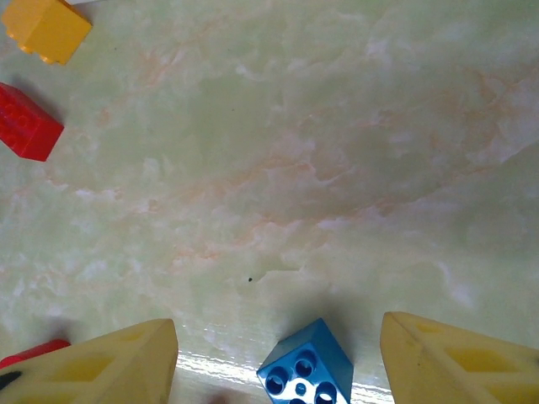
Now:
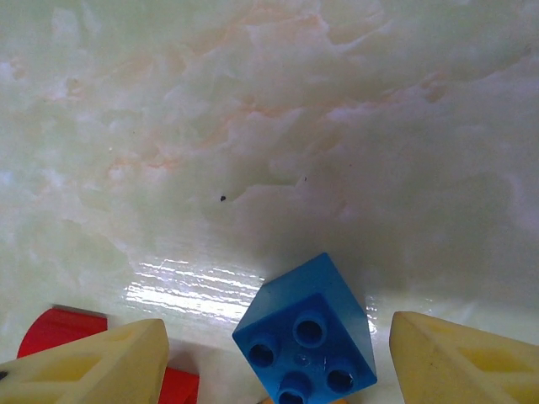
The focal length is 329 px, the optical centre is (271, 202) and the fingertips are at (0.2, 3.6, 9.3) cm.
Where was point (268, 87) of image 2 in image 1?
[279, 207]
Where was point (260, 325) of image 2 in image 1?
[274, 365]
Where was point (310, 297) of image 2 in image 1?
[307, 345]
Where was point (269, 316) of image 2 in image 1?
[279, 359]
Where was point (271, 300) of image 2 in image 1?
[282, 349]
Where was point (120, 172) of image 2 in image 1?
[181, 261]
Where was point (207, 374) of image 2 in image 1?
out of view
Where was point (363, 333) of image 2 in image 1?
[346, 375]
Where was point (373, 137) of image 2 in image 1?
[348, 239]
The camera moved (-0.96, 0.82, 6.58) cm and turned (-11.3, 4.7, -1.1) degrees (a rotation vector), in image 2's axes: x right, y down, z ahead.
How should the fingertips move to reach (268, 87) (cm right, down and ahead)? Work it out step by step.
In image 1: (279, 207)
Lens distortion: small
With the camera's turn undone = (279, 207) rotated by (11.3, -4.7, 1.1) degrees = (252, 141)
Shift in y = 141 - 87 = 54 px
Pixels from centre = 141 - 202 = -61 px
Depth = (focal length · move down - pixels from centre · move ahead) / shift = (329 · 0.82 - (-61) · 6.58) / 54 = (269.78 - (-401.38)) / 54 = 671.16 / 54 = 12.4 cm
Right of the camera = (x - centre x) · depth / focal length = (268 - 271) · 12.4 / 329 = -0.1 cm
Down from the camera = (y - centre y) · depth / focal length = (87 - 202) · 12.4 / 329 = -4.3 cm
From the fingertips = (right, down, depth) - fingertips = (-0.1, -4.3, 12.4) - (0.2, 3.6, 9.3) = (-0.3, -7.9, 3.1) cm
Between the fingers? no
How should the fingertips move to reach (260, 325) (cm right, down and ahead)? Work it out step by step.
In image 1: (274, 365)
Lens distortion: small
With the camera's turn undone = (274, 365) rotated by (11.3, -4.7, 1.1) degrees = (245, 291)
Shift in y = 291 - 325 = -34 px
Pixels from centre = 291 - 202 = 89 px
Depth = (focal length · move down - pixels from centre · move ahead) / shift = (329 · 0.82 - 89 · 6.58) / (-34) = (269.78 - 585.62) / (-34) = -315.84 / (-34) = 9.3 cm
Right of the camera = (x - centre x) · depth / focal length = (260 - 271) · 9.3 / 329 = -0.3 cm
Down from the camera = (y - centre y) · depth / focal length = (325 - 202) · 9.3 / 329 = 3.5 cm
From the fingertips = (right, down, depth) - fingertips = (-0.3, 3.5, 9.3) - (0.2, 3.6, 9.3) = (-0.5, -0.1, 0.0) cm
Between the fingers? yes
